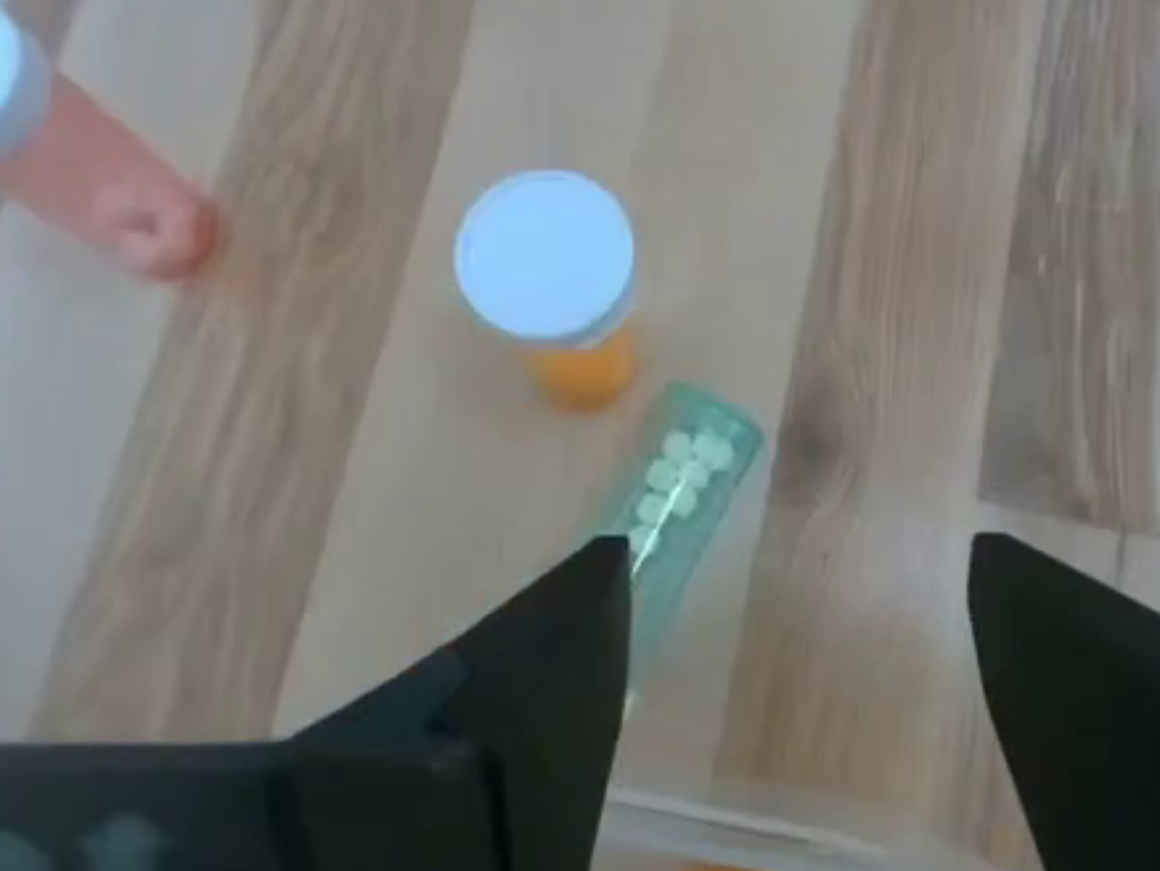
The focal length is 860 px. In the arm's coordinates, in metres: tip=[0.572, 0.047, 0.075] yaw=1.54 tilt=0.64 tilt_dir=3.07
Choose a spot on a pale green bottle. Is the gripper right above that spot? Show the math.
Pale green bottle: pixel (684, 477)
Where the gripper would land: (730, 599)
Gap right in the image ≈ -0.010 m
Gap up in the image ≈ 0.025 m
Image right, in the arm's axes = (cos(yaw), sin(yaw)) = (cos(1.54), sin(1.54)) = (0.031, 1.000)
Image up, in the arm's axes = (-sin(yaw), cos(yaw)) = (-1.000, 0.031)
Move = gap right · image right + gap up · image up = -0.010 · (0.031, 1.000) + 0.025 · (-1.000, 0.031) = (-0.025, -0.009) m
Goal = tip + move = (0.572, 0.047) + (-0.025, -0.009) = (0.547, 0.038) m
Distance to move = √((-0.025)² + (-0.009)²) = 0.027 m
Lined up (within 0.02 m)? 0.027 ≥ 0.02, so no
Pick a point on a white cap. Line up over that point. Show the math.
White cap: pixel (546, 271)
Where the gripper would land: (730, 599)
Gap right in the image ≈ -0.031 m
Gap up in the image ≈ 0.042 m
Image right, in the arm's axes = (cos(yaw), sin(yaw)) = (cos(1.54), sin(1.54)) = (0.031, 1.000)
Image up, in the arm's axes = (-sin(yaw), cos(yaw)) = (-1.000, 0.031)
Move = gap right · image right + gap up · image up = -0.031 · (0.031, 1.000) + 0.042 · (-1.000, 0.031) = (-0.043, -0.030) m
Goal = tip + move = (0.572, 0.047) + (-0.043, -0.030) = (0.529, 0.017) m
Distance to move = √((-0.043)² + (-0.030)²) = 0.052 m
Lined up before the move (within 0.02 m)? 0.052 ≥ 0.02, so no
